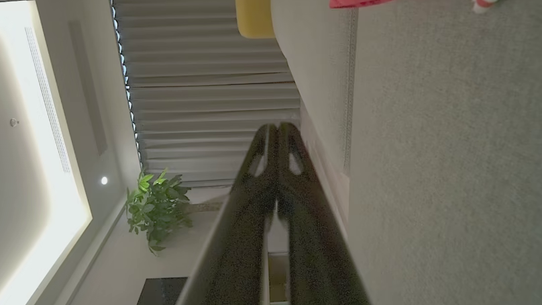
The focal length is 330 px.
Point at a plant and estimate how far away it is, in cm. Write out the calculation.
Pixel: (155, 205)
Opposite edges: (126, 215), (185, 210)
Apparent size = sqrt((185 - 126)^2 + (215 - 210)^2) = 59 px
True size: about 59.0 cm
Distance = focal length * true size / apparent size = 330 * 59.0 / 59 = 330.0 cm
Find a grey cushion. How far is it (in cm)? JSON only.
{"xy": [314, 29], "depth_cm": 72.4}
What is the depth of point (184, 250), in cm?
328.8
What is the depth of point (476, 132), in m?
0.168
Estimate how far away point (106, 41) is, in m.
3.590
